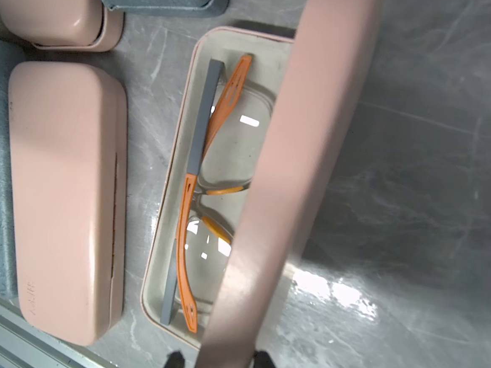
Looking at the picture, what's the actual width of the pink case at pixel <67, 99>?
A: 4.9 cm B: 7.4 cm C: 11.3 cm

B

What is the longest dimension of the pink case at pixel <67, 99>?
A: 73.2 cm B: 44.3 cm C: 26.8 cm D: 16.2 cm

D

